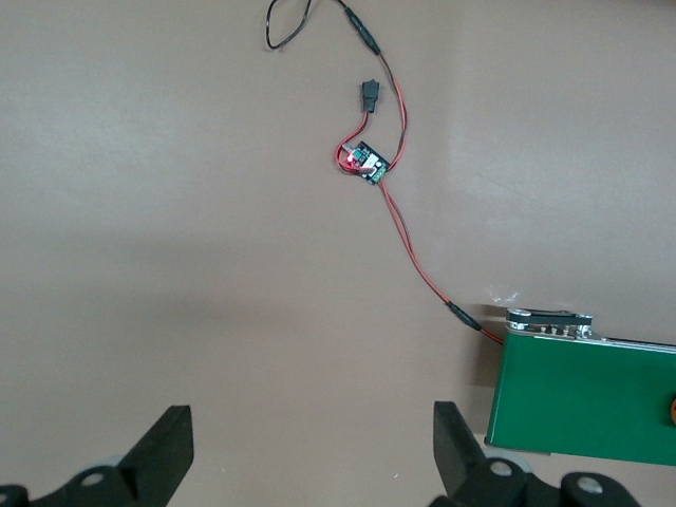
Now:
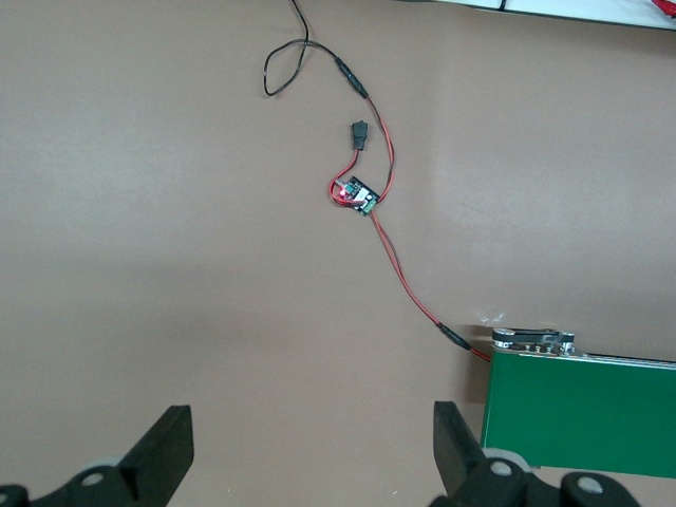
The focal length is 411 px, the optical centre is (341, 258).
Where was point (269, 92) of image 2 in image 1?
[272, 45]
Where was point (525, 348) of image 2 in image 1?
[541, 330]
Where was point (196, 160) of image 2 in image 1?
[191, 118]
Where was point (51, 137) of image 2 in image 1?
[30, 89]
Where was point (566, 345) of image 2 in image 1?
[583, 328]
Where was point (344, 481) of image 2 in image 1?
[344, 463]
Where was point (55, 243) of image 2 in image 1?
[37, 207]
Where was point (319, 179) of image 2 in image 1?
[325, 143]
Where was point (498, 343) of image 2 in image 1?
[512, 324]
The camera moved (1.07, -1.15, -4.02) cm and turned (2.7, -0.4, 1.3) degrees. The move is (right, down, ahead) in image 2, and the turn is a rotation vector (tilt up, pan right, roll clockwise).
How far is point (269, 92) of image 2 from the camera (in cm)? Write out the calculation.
Same point in image 1: (272, 45)
Lens distortion: small
Corrected for the turn = (272, 45) rotated by (-2.7, 0.4, -1.3) degrees = (272, 71)
Parallax in y = 71 - 92 = -21 px
Pixels from centre = 71 - 258 = -187 px
Depth = (focal length * move down - pixels from centre * move ahead) / parallax = (411 * (-1.15) - (-187) * (-4.02)) / (-21) = (-472.65 - 751.74) / (-21) = -1224.39 / (-21) = 58.3 cm
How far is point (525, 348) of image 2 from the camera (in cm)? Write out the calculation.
Same point in image 1: (541, 330)
Lens distortion: small
Corrected for the turn = (541, 330) rotated by (-2.7, 0.4, -1.3) degrees = (548, 346)
Parallax in x = 548 - 525 = 23 px
Pixels from centre = 548 - 341 = 207 px
Depth = (focal length * move right - pixels from centre * move ahead) / parallax = (411 * 1.07 - 207 * (-4.02)) / 23 = (439.77 - (-832.14)) / 23 = 1271.91 / 23 = 55.3 cm
